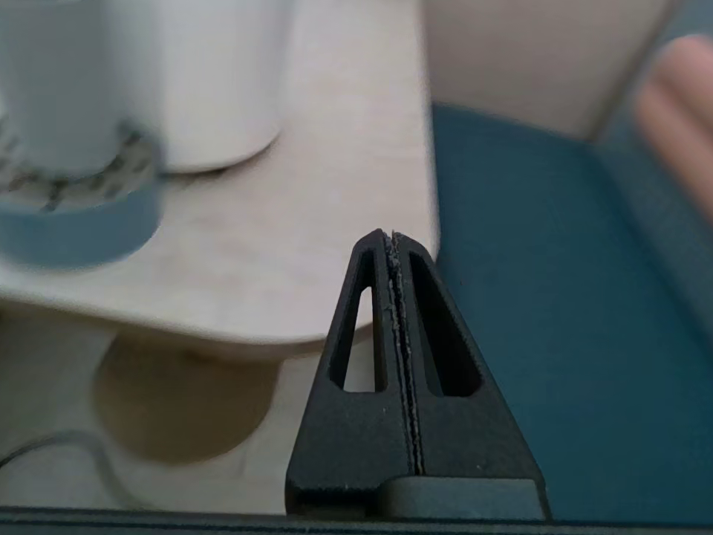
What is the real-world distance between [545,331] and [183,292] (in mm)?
656

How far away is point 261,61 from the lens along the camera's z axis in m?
0.369

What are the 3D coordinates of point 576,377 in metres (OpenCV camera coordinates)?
(0.340, 0.169, 0.744)

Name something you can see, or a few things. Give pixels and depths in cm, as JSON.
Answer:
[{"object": "cup", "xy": [51, 82], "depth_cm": 25.7}, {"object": "tray", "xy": [63, 203], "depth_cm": 28.3}]

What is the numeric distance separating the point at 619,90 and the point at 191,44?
1.336 meters

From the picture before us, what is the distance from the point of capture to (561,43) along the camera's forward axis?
1.264 m

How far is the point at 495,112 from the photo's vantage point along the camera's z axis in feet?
4.635

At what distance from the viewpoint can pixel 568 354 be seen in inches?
30.60

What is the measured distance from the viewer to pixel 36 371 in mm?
995

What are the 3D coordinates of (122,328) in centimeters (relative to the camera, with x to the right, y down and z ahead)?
(-14.9, 3.9, 29.8)

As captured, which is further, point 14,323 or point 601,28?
point 601,28

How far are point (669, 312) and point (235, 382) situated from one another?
2.918ft

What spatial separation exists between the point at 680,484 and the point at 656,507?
0.216 feet

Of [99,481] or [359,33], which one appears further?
[99,481]

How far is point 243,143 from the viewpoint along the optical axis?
0.405 metres

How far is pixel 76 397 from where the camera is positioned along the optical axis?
97.2cm

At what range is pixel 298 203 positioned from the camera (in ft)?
1.346

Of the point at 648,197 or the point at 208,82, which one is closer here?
the point at 208,82
